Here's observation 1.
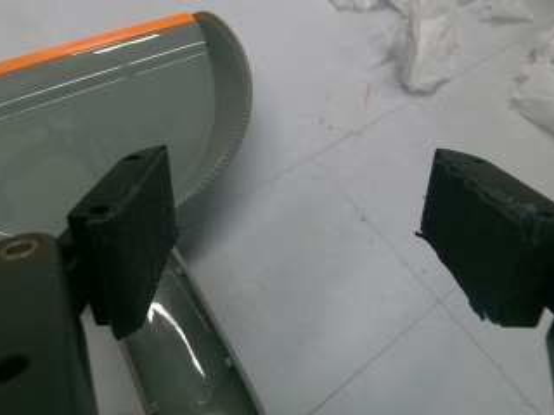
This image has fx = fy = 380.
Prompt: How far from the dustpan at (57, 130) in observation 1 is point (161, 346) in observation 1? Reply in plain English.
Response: Looks like 13.4 centimeters.

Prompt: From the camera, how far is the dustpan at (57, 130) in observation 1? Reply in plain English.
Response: It's about 18.8 centimeters away.

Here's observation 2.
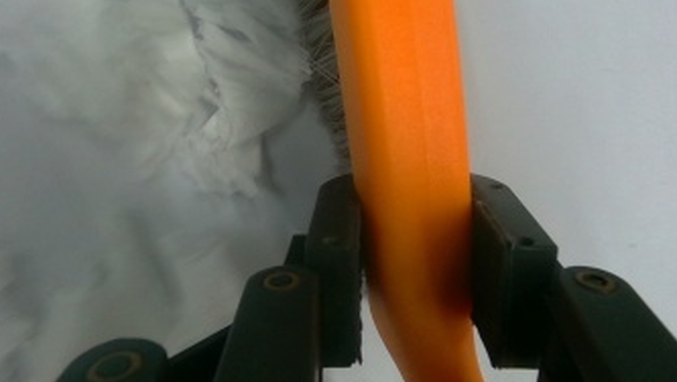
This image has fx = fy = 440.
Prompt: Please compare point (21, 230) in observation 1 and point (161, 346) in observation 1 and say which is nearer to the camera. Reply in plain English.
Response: Should be point (161, 346) in observation 1.

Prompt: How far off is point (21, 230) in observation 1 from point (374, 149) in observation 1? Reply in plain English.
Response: That's roughly 17.4 centimeters.

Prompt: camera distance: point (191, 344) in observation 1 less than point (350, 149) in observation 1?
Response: Yes

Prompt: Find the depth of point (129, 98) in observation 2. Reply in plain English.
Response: Looks like 13.4 centimeters.

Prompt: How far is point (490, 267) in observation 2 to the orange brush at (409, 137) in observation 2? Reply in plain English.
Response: Close to 2.9 centimeters.

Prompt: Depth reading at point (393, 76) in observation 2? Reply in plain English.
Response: About 8.3 centimeters.

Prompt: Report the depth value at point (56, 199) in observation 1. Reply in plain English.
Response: Point (56, 199) in observation 1 sits about 17.1 centimeters away.

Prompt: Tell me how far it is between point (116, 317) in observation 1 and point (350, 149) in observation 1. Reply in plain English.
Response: Somewhere around 15.2 centimeters.

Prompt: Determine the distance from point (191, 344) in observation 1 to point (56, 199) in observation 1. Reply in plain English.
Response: I get 10.3 centimeters.

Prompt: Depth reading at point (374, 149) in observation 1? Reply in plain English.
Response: About 20.3 centimeters.

